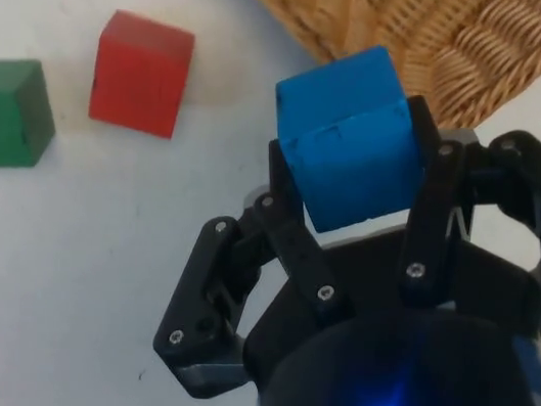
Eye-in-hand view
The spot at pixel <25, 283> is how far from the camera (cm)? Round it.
50 cm
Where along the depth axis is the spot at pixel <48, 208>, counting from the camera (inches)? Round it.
18 in
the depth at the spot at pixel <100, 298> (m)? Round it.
0.50 m
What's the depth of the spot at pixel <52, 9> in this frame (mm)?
385 mm
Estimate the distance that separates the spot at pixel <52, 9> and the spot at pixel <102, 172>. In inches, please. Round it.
4 in
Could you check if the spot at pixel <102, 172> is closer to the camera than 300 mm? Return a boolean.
false
